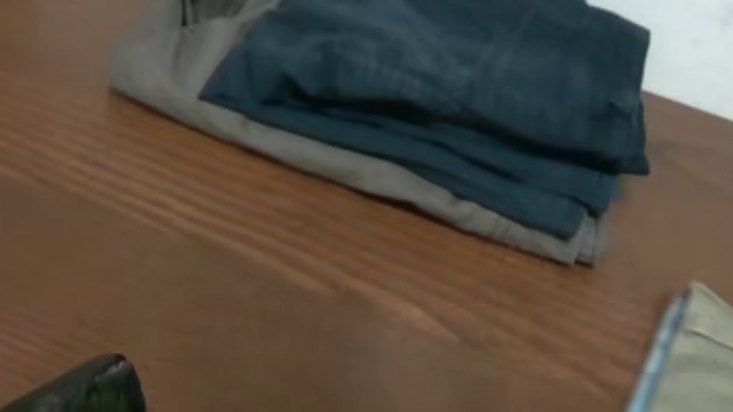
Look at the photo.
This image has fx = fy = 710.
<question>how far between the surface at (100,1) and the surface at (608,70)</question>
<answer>35.7 centimeters</answer>
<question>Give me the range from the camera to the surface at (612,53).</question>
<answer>46.3 centimeters</answer>
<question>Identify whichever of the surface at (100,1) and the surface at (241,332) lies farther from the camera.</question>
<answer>The surface at (100,1)</answer>
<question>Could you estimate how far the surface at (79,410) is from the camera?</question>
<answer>8.8 centimeters</answer>
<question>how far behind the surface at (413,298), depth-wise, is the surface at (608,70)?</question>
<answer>9.8 centimeters</answer>
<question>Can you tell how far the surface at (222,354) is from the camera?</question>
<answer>30.3 centimeters</answer>
